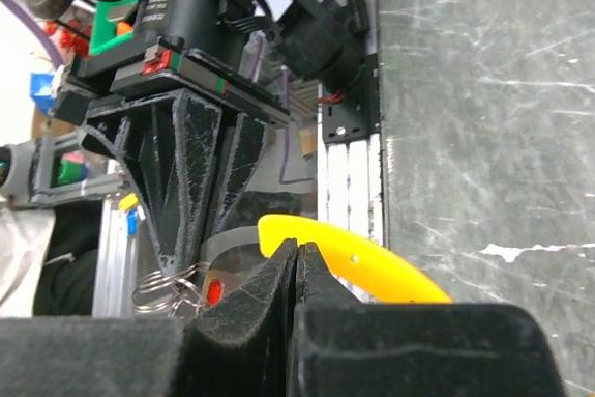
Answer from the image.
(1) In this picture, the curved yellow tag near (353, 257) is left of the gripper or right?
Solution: Right, no doubt.
